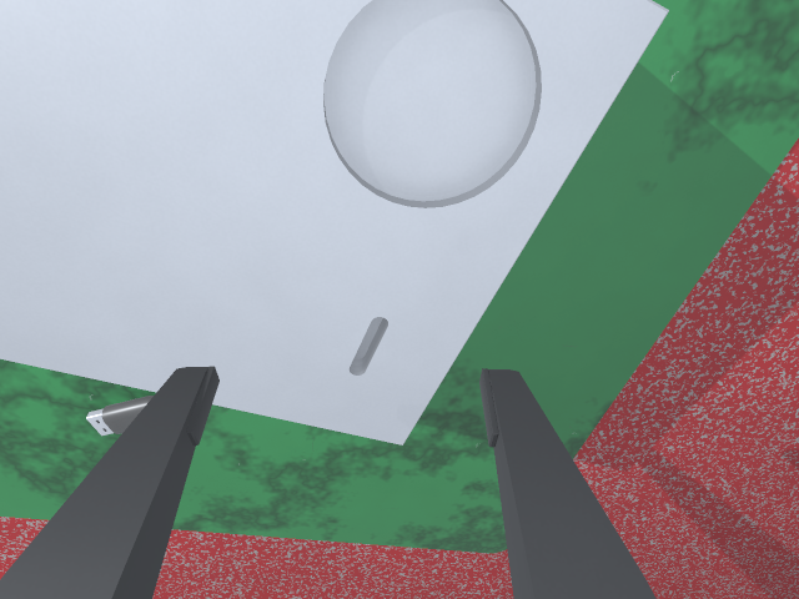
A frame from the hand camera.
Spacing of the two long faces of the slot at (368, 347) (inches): 0.2 inches
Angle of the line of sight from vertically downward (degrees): 35°
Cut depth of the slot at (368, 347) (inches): 0.3 inches
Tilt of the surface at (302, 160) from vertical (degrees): 90°
